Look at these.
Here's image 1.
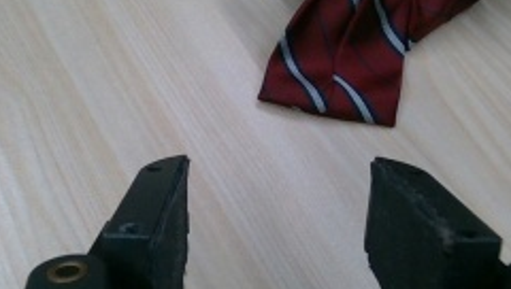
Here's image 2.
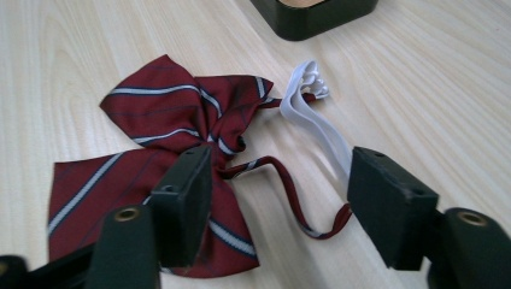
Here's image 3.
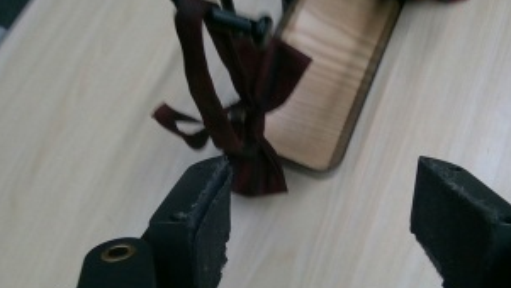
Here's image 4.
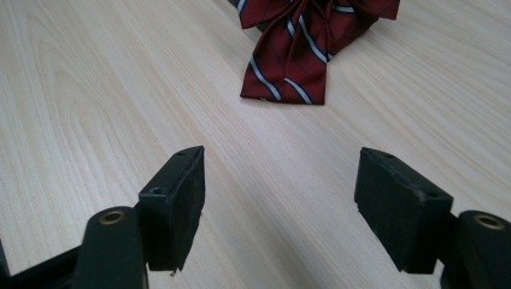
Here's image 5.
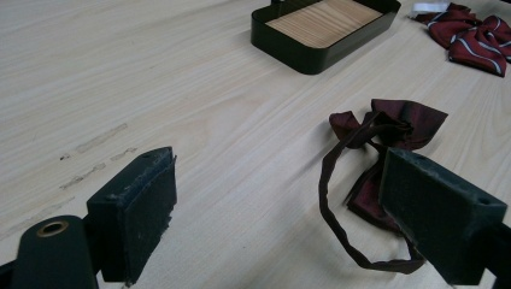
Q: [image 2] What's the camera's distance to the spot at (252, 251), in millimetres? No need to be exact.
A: 127 mm
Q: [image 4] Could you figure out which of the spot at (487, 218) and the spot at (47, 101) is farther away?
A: the spot at (47, 101)
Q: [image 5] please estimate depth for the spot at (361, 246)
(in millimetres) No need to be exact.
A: 160 mm
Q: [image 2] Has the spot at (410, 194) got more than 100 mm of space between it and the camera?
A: no
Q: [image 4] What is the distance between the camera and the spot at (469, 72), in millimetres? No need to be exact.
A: 212 mm
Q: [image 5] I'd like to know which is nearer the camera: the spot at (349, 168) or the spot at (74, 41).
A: the spot at (349, 168)
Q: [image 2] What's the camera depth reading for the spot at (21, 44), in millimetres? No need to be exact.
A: 212 mm
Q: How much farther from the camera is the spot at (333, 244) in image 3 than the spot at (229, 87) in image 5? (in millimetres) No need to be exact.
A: 45 mm
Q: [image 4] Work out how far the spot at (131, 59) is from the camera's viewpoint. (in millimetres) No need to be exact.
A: 217 mm
